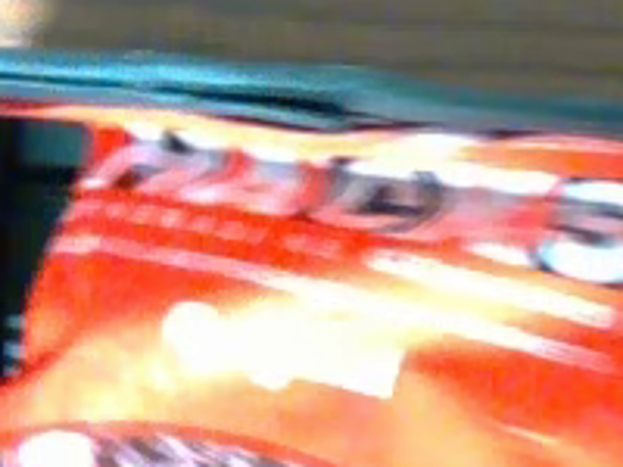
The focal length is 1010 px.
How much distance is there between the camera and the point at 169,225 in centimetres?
14.2

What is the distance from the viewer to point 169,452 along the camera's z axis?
0.137m

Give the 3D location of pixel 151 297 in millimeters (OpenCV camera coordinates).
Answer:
(-20, 9, 140)

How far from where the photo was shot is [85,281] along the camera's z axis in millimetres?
147

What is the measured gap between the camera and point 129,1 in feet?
0.617

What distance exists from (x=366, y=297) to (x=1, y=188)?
8.2 centimetres

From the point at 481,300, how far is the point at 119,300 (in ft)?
0.160

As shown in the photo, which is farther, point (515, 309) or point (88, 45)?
point (88, 45)

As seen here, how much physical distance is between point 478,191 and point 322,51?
6.0 cm

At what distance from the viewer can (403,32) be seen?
0.574 ft

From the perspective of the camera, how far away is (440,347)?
0.127 m

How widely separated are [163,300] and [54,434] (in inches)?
0.98

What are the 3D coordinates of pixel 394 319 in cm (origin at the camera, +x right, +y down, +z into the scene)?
(1.1, 1.1, 12.9)

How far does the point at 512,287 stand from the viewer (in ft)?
0.409

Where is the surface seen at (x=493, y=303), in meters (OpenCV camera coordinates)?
(0.023, 0.009, 0.125)

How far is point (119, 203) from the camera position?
0.485 feet

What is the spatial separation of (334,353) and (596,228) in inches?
1.45

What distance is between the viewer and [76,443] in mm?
144

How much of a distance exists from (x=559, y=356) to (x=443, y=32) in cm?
7.0
